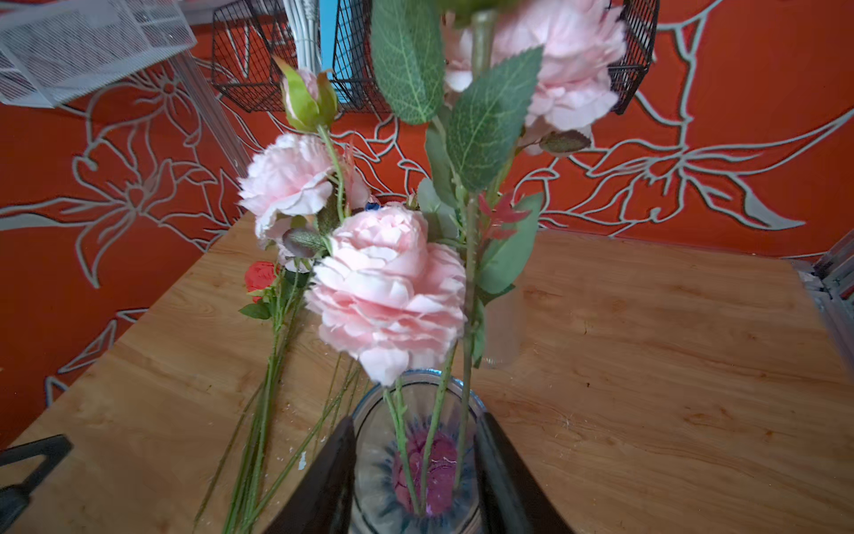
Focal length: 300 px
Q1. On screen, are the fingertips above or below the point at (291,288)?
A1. In the camera image, the fingertips are below the point at (291,288).

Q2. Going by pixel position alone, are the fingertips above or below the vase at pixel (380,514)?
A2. The fingertips appear above the vase at pixel (380,514) in the photo.

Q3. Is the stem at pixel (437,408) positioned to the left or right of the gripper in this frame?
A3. For the stem at pixel (437,408), it's right.

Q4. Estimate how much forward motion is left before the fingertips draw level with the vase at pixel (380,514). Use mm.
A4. 34 mm or so.

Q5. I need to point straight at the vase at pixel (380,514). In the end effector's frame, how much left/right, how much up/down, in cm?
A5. You'd move 2.0 cm left and 12.3 cm down.

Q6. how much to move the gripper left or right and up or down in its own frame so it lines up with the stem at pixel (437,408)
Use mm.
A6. Shift 16 mm right and 92 mm down.

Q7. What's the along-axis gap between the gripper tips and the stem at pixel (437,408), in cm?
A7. 7.8 cm.

